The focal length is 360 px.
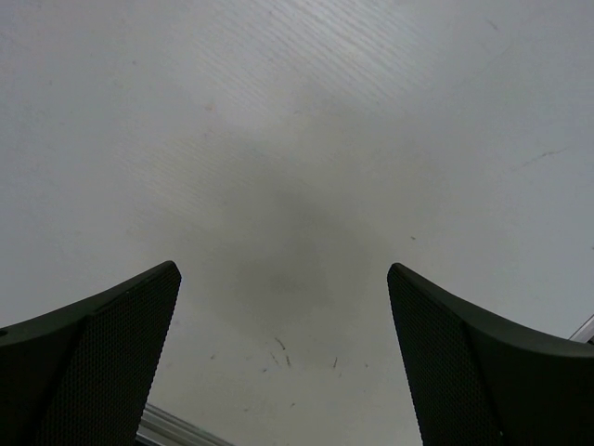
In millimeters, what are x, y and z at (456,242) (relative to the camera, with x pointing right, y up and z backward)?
(140, -12, -319)

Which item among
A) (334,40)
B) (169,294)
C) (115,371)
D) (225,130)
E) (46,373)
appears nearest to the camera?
(46,373)

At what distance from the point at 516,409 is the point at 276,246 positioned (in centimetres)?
26.7

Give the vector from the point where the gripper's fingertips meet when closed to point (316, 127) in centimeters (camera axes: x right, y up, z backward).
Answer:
(2.2, 9.7, -14.2)

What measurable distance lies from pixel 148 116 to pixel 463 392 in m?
0.29

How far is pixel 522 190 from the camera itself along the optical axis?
30.3 centimetres

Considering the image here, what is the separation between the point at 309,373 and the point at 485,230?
0.709 ft

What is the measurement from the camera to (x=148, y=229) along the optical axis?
1.055ft

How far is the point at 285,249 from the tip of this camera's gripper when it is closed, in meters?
0.17

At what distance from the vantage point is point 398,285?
135 mm

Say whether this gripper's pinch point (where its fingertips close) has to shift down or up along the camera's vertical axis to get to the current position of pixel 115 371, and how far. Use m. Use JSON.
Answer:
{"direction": "down", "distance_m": 0.022}

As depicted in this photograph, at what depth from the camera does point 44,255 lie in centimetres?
33.2

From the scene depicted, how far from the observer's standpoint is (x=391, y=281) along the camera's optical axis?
148mm

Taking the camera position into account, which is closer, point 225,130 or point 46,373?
point 46,373

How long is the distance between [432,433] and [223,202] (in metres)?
0.25

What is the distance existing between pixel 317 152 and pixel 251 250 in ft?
0.34

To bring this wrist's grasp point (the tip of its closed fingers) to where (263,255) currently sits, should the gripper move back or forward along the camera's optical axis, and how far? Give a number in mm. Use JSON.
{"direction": "forward", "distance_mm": 177}

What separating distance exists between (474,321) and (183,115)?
26.8cm

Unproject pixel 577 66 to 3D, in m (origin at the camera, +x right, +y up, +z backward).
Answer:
(0.212, 0.123, -0.272)

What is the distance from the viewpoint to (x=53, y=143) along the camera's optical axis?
29.9 centimetres

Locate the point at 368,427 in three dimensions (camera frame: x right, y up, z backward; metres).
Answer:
(0.077, -0.213, -0.387)

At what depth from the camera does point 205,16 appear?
0.27 meters

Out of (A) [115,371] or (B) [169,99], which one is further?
(B) [169,99]

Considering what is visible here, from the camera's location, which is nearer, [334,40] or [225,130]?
[334,40]

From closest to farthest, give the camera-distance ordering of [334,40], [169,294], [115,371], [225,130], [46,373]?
1. [46,373]
2. [115,371]
3. [169,294]
4. [334,40]
5. [225,130]

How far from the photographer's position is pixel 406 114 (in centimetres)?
28.6

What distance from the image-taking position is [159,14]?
26.7 cm
